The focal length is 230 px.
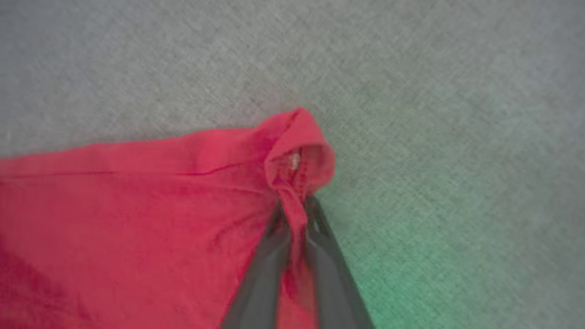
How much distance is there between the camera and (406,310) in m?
0.103

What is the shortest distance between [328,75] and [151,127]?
3.50 inches

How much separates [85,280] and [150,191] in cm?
5.8

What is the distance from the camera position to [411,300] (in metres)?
0.103

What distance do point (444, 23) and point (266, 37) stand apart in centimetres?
7.7

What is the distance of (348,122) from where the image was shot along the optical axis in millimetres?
99

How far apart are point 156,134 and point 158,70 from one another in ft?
0.103

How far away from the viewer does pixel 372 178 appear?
0.100 metres

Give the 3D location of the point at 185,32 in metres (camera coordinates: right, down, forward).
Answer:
(-0.050, -0.062, 0.104)

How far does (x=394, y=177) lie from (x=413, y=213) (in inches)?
0.72

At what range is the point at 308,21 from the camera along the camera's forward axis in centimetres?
9.8

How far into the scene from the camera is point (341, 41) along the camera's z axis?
0.097 m

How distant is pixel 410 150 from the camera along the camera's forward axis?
0.320 ft

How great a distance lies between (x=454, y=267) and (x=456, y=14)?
0.110 metres

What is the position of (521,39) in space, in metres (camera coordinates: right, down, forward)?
(0.097, -0.054, 0.090)

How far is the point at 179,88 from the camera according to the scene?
0.107m

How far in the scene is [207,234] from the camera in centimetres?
10.4

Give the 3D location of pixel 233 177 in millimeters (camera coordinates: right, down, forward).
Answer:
(-27, 6, 101)
